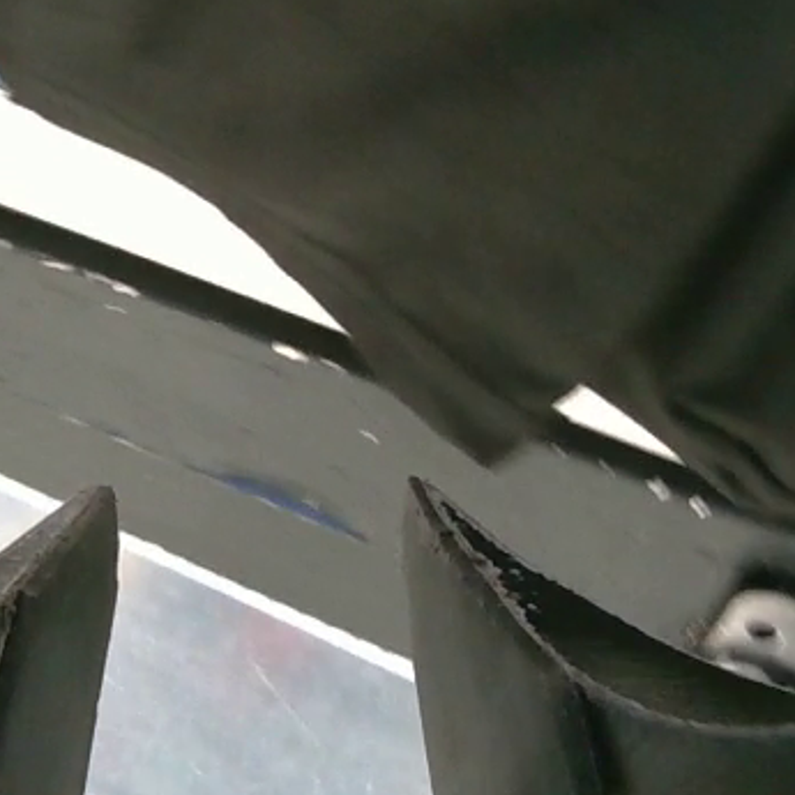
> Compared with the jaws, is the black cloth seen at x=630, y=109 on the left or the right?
Right, as far as I can tell.
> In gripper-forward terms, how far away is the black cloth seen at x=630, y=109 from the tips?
5.0cm or so.
